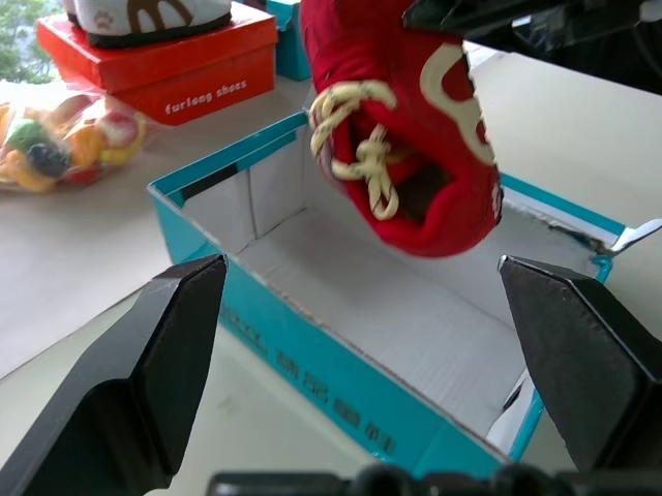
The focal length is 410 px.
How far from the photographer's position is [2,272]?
26.7 cm

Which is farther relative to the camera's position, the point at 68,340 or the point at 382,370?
the point at 68,340

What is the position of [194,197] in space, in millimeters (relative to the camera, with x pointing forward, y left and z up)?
(229, 78, 30)

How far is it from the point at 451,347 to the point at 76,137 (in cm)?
29.2

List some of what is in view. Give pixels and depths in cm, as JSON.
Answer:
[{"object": "box wall", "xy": [341, 371], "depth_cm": 16.6}, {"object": "shoe", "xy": [413, 124], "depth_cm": 14.6}]

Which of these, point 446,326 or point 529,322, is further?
point 446,326

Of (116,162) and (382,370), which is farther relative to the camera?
(116,162)

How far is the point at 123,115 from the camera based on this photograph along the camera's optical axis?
0.309 m

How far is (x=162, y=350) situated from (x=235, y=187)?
0.195 m

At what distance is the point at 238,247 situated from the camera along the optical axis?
27.4 centimetres

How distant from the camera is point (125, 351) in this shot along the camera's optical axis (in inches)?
2.47

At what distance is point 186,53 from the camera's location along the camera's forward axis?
35.9 cm

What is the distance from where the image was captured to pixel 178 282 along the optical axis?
7.7cm

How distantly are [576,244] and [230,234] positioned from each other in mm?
194

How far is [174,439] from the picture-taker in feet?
0.228

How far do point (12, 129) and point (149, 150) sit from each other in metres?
0.099

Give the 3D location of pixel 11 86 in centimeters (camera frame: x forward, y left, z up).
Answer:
(33.5, 26.8, 13.8)

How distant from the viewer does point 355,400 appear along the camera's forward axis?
0.173 m
